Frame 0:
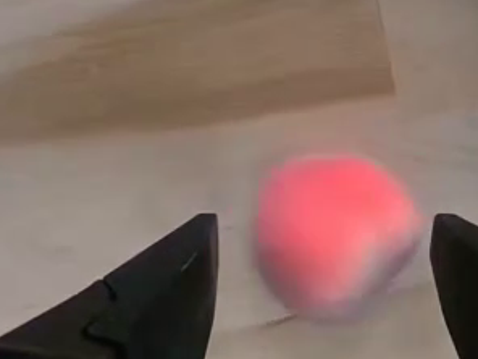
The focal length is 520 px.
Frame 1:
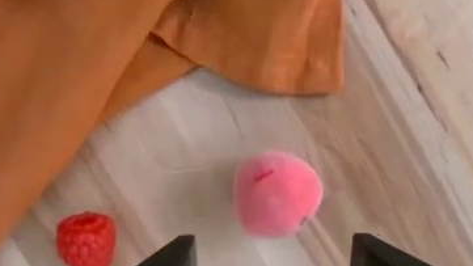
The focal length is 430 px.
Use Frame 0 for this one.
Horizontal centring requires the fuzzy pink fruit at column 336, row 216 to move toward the left.
